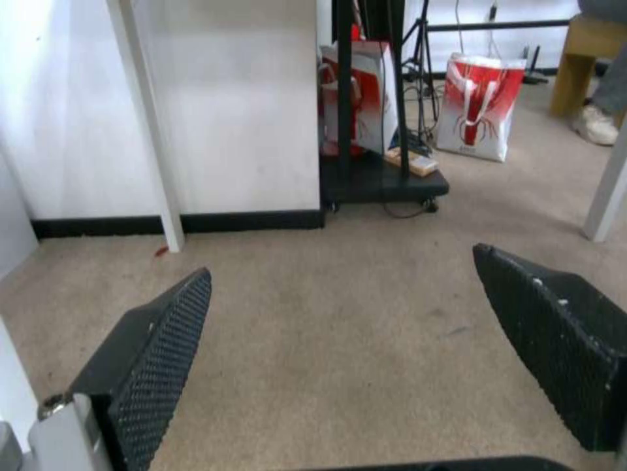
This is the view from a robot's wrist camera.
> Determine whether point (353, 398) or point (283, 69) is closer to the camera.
Point (353, 398)
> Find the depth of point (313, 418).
0.533m
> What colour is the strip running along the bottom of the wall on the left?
The strip along the bottom of the wall is black.
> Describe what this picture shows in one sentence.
Two black textured gripper fingers are open above a beige-grey carpeted floor, with white walls, a black wheeled stand, red and white items and part of a person's foot in the background.
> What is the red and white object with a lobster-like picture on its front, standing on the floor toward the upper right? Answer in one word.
Bag
